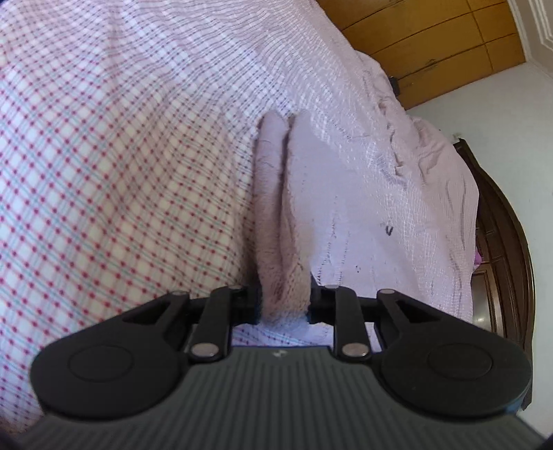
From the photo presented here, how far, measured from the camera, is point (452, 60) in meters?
1.984

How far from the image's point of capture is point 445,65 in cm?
207.4

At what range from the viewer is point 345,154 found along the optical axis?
0.358 m

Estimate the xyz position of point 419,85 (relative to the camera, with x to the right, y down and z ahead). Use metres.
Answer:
(1.650, -1.601, 2.404)

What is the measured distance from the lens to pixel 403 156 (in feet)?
2.948

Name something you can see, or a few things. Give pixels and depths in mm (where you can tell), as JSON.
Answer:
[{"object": "checked bedsheet", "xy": [103, 155], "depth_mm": 90}, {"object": "dark wooden headboard", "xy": [508, 242]}, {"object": "small pinkish-mauve knitted garment", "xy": [276, 208]}]

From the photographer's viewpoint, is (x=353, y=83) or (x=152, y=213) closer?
(x=152, y=213)

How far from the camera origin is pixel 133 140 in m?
0.104

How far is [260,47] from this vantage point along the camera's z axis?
253 mm

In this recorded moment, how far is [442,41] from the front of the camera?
72.99 inches

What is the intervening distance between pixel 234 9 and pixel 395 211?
0.479 metres

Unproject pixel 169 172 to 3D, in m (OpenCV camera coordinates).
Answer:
(-0.057, -0.025, 0.124)

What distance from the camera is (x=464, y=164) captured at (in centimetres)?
129.1

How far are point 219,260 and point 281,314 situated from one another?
0.044 metres

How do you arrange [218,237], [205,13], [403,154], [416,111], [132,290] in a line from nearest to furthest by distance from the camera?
[132,290], [218,237], [205,13], [403,154], [416,111]

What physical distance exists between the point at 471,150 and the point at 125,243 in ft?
8.431

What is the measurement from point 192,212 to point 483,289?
1755mm

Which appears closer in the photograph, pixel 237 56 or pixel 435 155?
pixel 237 56
